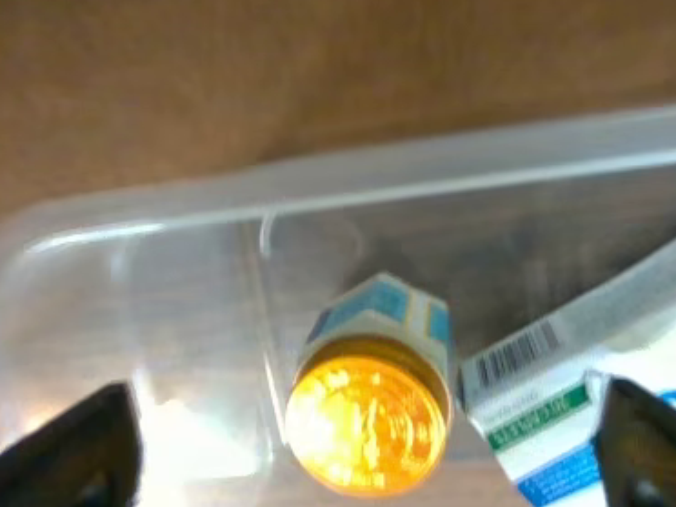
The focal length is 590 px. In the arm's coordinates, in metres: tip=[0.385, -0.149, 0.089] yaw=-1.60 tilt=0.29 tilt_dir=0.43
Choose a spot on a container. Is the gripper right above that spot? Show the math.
Container: pixel (160, 286)
Going straight down, the gripper lands at: (410, 253)
Offset right in the picture ~ -0.085 m
Offset up in the picture ~ -0.016 m
Picture right, in the arm's axes = (cos(yaw), sin(yaw)) = (cos(-1.60), sin(-1.60)) = (-0.029, -1.000)
Picture up, in the arm's axes = (-sin(yaw), cos(yaw)) = (1.000, -0.029)
Move = offset right * picture right + offset up * picture up = -0.085 * (-0.029, -1.000) + (-0.016) * (1.000, -0.029) = (-0.014, 0.085) m
Target = tip + move = (0.385, -0.149) + (-0.014, 0.085) = (0.371, -0.064) m
Length of the move = sqrt((-0.014)**2 + 0.085**2) = 0.086 m
Lined up (within 0.02 m)? 0.086 >= 0.02, so no
